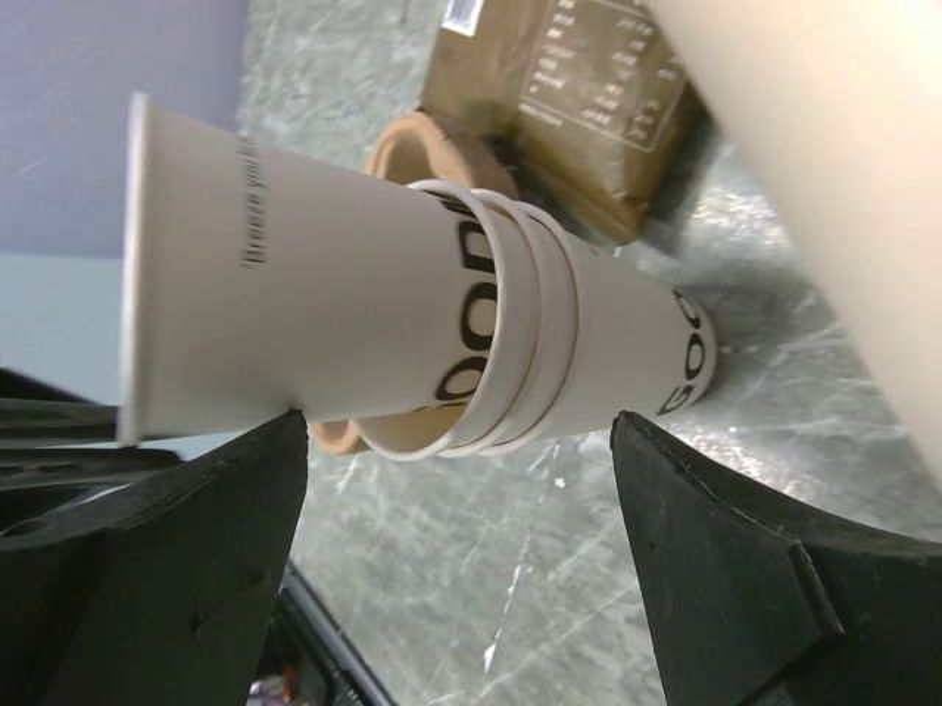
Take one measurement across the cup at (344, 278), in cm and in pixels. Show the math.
Physical size ≈ 8.5 cm
Endpoints: (125, 269), (496, 285)
Size in pixels = √((496 - 125)² + (285 - 269)²) = 371 px
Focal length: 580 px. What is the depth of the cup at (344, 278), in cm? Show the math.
Distance from the camera = focal length × physical size / size in pixels = 580 × 8.5 / 371 = 13.3 cm
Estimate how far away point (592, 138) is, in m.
0.26
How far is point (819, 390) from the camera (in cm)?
22.9
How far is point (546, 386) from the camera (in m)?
0.17
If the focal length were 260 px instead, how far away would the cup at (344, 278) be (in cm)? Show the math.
Distance from the camera = focal length × physical size / size in pixels = 260 × 8.5 / 371 = 6.0 cm
